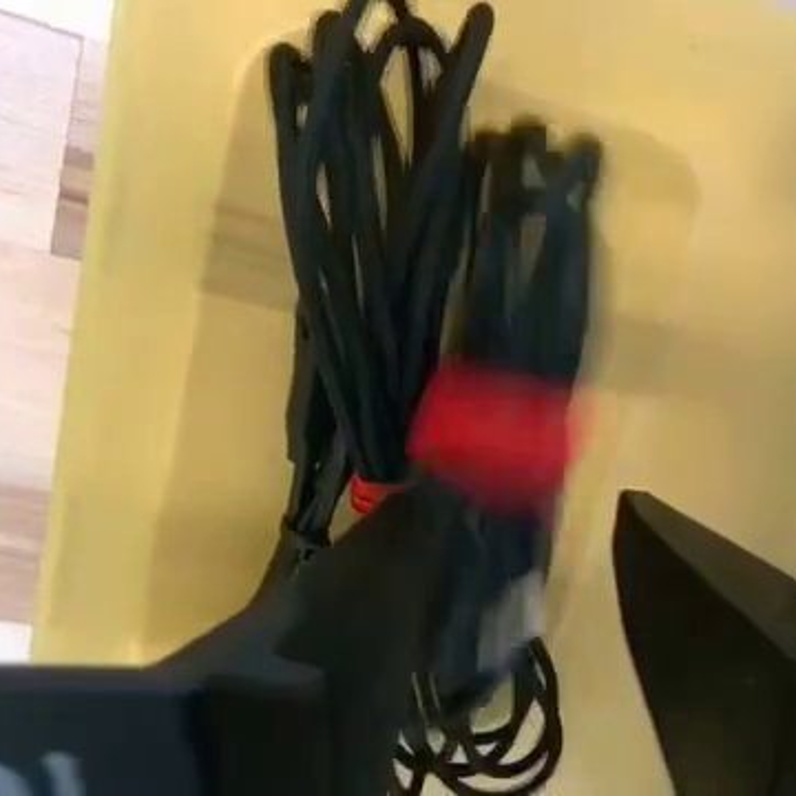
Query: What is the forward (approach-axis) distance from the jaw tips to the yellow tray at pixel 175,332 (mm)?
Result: 61 mm
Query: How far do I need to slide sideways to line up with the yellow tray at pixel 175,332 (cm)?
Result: 7.1 cm to the left
